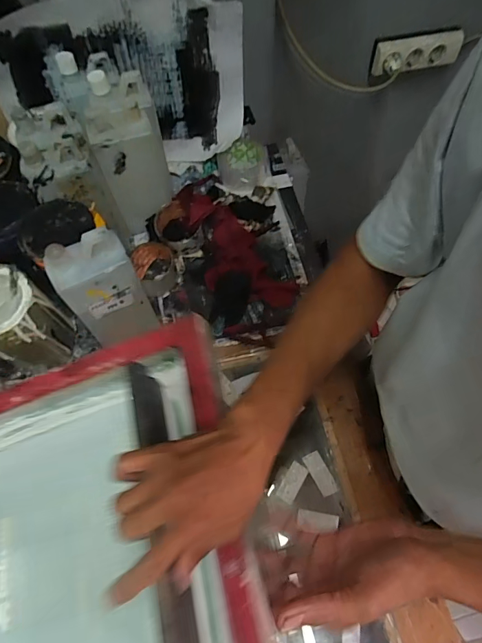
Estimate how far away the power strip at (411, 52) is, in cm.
87.1
